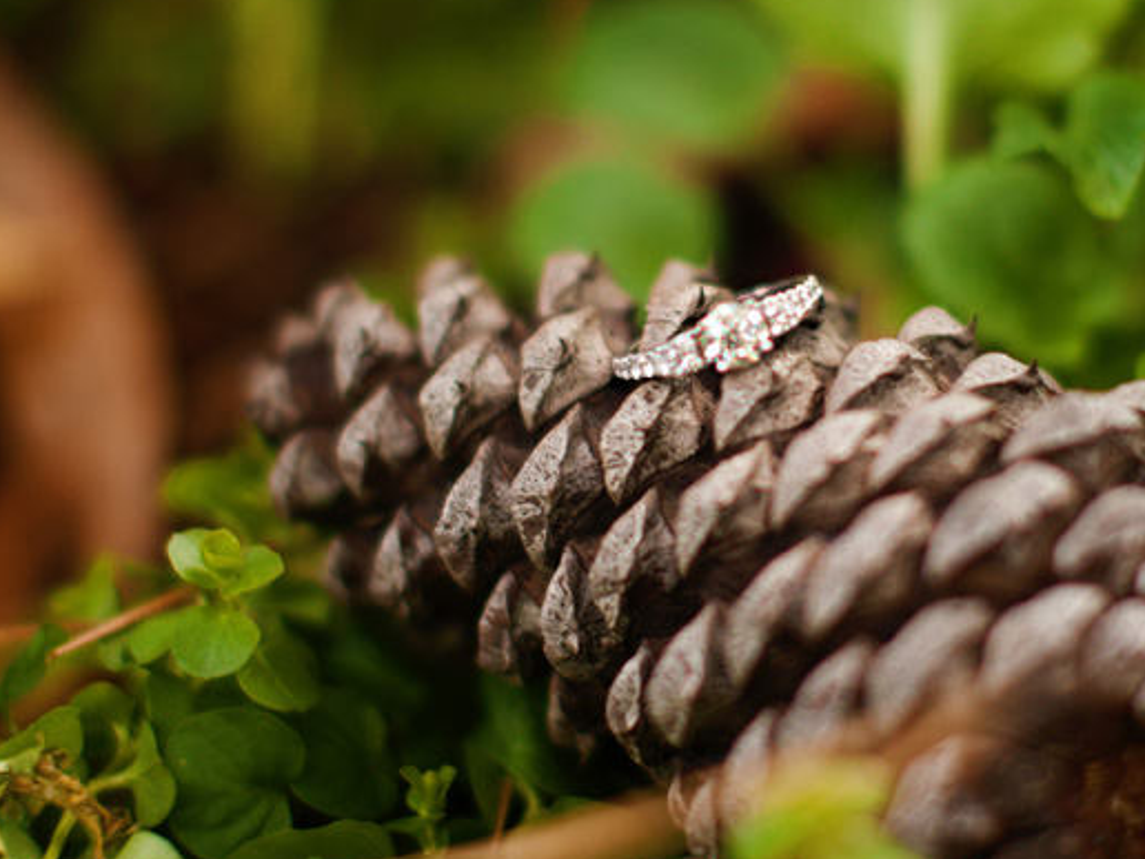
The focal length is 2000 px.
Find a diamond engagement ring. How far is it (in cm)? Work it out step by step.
Pixel: (728, 334)
Opposite edges: (622, 378), (819, 294)
Size in the image = √((819 − 622)² + (378 − 294)²) = 214 px
True size ≈ 2.0 cm
Distance from the camera = focal length × true size / size in the image = 2000 × 2.0 / 214 = 18.7 cm
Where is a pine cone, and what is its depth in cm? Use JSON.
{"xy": [839, 571], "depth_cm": 16.4}
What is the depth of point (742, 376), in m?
0.182
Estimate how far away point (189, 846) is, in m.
0.188
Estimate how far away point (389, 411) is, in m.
0.196
